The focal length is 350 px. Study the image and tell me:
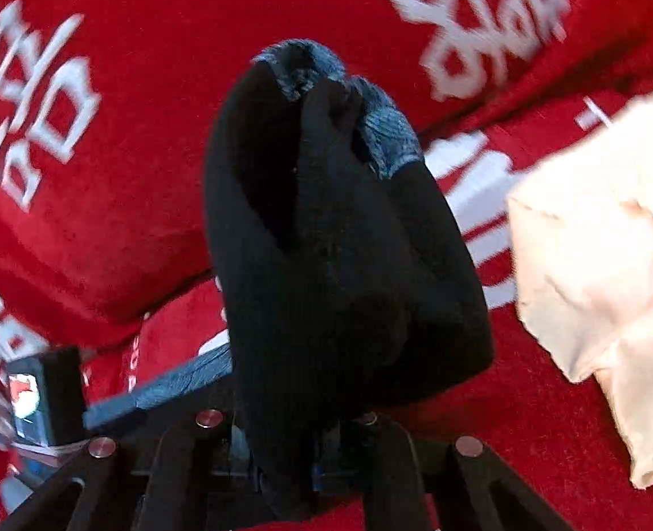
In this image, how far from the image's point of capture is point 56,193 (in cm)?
28.0

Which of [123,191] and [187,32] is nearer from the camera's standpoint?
[187,32]

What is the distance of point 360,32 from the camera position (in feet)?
0.722

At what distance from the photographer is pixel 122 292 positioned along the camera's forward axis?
0.377 meters

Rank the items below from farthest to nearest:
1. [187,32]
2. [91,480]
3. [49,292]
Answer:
[49,292] → [187,32] → [91,480]

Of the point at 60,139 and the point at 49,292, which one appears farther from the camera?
the point at 49,292

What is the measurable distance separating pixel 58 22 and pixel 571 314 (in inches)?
18.08

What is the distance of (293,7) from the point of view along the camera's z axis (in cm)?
20.6

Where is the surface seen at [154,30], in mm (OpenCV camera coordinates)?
(-128, -184, 204)

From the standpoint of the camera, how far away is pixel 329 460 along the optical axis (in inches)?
3.05

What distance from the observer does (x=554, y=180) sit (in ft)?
0.747

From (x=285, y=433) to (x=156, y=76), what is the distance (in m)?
0.272

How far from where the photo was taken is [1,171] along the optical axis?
0.265 metres

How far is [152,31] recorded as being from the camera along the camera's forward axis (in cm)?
20.4

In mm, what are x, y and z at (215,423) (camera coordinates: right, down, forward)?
(-27, 40, 79)

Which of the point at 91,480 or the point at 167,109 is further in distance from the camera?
the point at 167,109

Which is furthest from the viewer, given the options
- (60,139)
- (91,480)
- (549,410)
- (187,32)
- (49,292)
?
(49,292)

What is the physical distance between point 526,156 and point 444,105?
3.37 inches

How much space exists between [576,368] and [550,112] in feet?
0.729

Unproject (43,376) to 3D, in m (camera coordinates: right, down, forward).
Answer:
(-0.153, 0.063, 0.139)

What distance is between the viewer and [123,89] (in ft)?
0.752

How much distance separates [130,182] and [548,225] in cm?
35.0

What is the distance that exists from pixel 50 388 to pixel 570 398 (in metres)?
0.308
